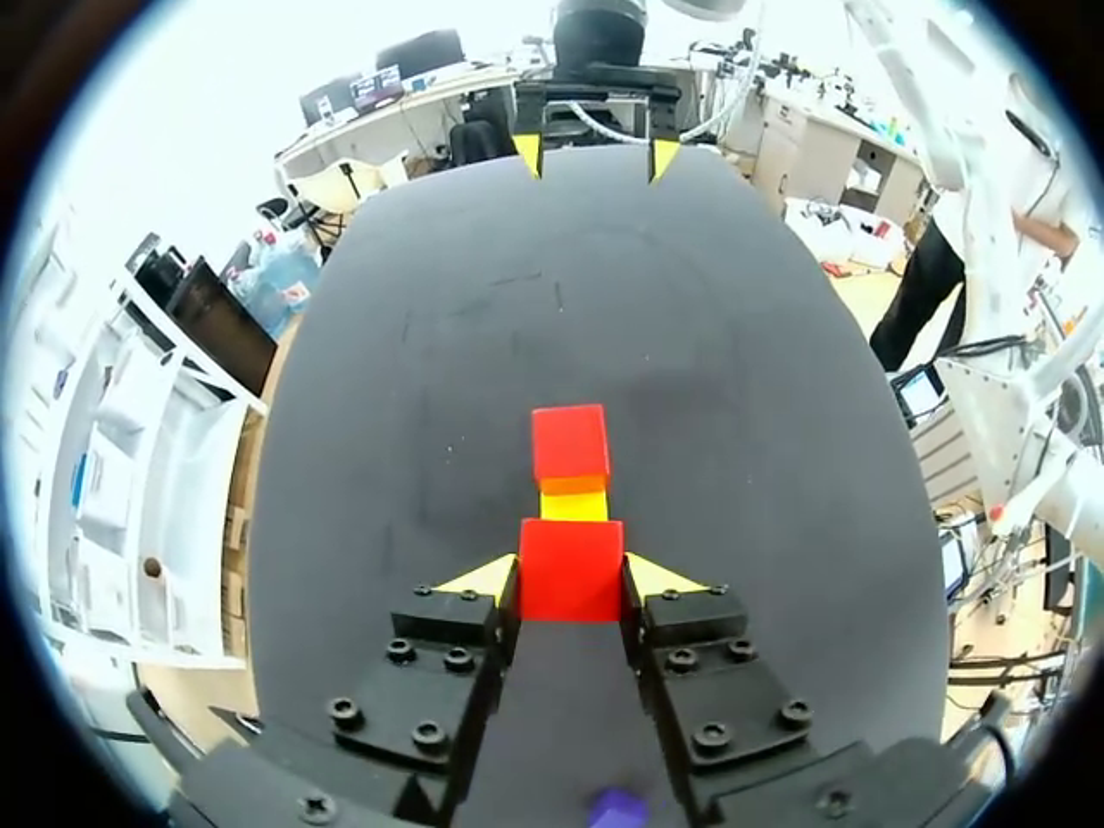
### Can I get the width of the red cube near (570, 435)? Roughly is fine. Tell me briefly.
1 inch, roughly.

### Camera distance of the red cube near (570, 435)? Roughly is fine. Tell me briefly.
6 inches or so.

